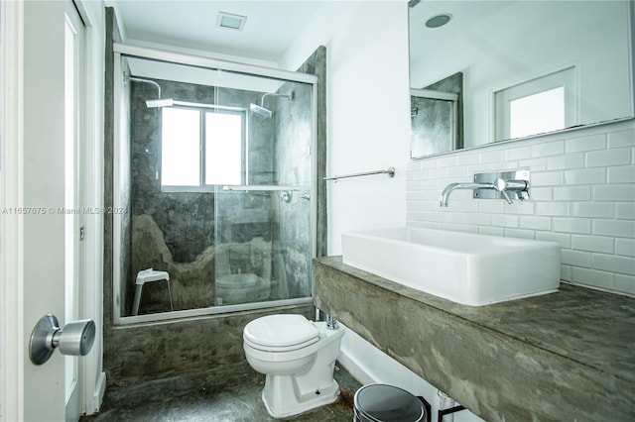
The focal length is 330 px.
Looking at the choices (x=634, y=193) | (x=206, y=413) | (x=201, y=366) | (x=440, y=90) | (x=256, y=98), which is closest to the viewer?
(x=634, y=193)

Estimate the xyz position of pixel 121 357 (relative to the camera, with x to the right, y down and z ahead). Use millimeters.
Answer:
(-1203, 898, 2037)

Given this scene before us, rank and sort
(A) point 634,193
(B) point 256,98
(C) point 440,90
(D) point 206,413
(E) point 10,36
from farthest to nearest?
(B) point 256,98 → (D) point 206,413 → (C) point 440,90 → (A) point 634,193 → (E) point 10,36

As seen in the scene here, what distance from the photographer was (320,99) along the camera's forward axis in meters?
2.64

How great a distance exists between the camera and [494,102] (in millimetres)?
1290

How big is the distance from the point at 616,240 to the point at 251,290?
2201 millimetres

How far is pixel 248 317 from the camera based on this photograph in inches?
92.3

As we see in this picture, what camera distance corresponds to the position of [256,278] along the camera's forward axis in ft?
8.73

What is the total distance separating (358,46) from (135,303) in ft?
8.07

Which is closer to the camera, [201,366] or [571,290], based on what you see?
[571,290]

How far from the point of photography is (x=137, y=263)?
118 inches

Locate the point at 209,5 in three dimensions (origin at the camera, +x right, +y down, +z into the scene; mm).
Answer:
(-825, -1577, 2543)

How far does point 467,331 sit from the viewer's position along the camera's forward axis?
753 mm

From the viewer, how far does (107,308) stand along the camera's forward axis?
2018 millimetres

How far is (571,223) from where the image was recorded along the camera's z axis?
105 centimetres

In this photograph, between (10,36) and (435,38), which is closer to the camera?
(10,36)

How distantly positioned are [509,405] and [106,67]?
250 cm

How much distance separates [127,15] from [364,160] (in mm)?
2310

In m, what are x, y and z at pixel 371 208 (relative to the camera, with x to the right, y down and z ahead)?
(0.33, -0.02, 2.03)

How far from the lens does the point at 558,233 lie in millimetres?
1084

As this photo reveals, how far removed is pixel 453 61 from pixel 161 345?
2310mm

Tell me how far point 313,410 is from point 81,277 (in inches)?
56.3

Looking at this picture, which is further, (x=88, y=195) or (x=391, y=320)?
(x=88, y=195)
